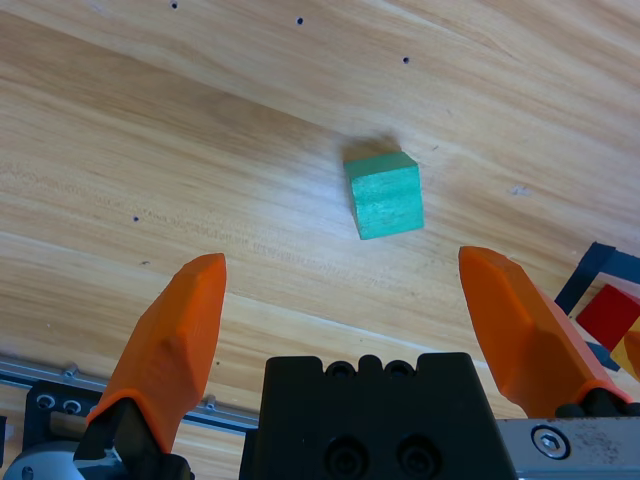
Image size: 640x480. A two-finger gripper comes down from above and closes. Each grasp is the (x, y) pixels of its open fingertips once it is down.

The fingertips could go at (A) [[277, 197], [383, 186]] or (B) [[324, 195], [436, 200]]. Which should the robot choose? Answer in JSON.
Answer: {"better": "B", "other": "finger_hits_object"}

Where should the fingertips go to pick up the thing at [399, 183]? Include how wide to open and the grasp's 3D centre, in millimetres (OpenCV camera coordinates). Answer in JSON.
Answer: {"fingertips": [[333, 199], [426, 179]], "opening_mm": 62, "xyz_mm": [40, -35, 259]}

